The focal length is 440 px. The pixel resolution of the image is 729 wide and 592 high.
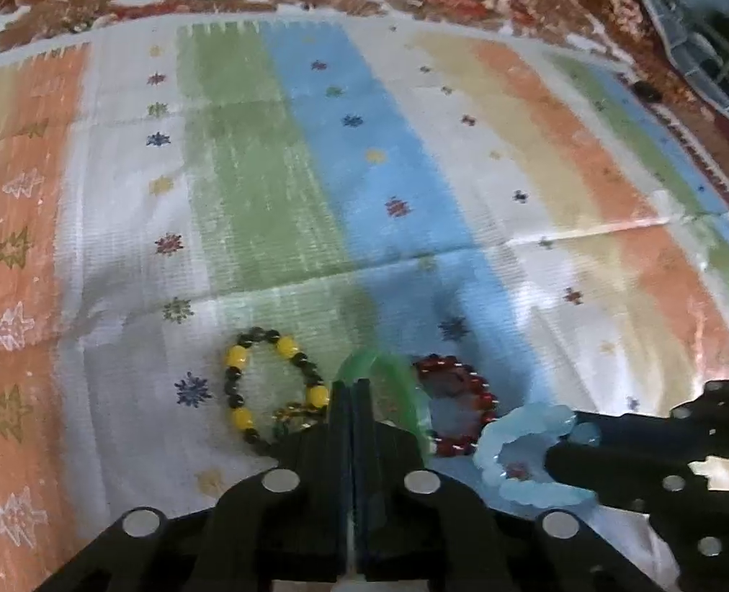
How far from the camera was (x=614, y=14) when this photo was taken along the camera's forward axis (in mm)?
856

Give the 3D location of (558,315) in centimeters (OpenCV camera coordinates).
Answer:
(16.9, 1.8, 36.0)

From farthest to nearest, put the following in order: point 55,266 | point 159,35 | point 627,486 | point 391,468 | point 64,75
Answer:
point 159,35
point 64,75
point 55,266
point 627,486
point 391,468

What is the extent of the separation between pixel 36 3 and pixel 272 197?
58.4 centimetres

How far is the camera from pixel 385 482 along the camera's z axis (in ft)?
0.261

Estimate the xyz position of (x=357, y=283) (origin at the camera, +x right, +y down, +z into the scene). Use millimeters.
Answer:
(-5, -9, 327)

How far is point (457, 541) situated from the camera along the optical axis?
6.3cm

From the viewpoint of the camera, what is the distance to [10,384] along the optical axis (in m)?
0.220

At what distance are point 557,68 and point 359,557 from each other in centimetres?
81.7

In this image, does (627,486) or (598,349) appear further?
(598,349)

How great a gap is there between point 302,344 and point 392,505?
0.225 meters

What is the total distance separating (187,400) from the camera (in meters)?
0.254

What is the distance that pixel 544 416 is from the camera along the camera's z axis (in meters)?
0.157

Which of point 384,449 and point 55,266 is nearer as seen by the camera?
point 384,449

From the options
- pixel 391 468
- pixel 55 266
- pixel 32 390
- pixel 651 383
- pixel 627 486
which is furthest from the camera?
pixel 651 383

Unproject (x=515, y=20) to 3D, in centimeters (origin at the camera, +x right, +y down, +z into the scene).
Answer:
(31.0, -55.3, 73.2)

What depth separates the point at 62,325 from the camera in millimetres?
252

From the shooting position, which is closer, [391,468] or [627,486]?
[391,468]

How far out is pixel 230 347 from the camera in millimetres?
277

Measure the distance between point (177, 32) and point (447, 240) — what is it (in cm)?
42.7

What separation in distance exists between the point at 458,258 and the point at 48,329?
0.321 metres

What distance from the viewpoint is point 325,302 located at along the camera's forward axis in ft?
1.030

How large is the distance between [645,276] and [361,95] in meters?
0.375
